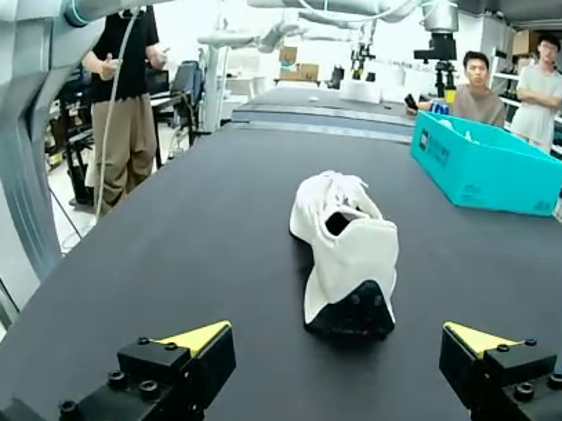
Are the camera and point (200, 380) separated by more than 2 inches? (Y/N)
Y
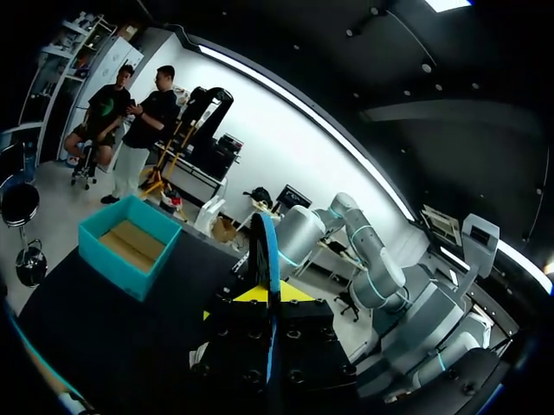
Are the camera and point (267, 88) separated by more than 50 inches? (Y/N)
Y
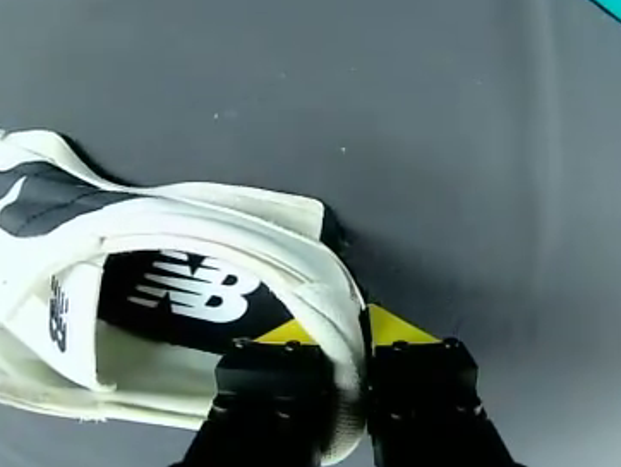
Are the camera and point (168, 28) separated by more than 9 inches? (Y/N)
N
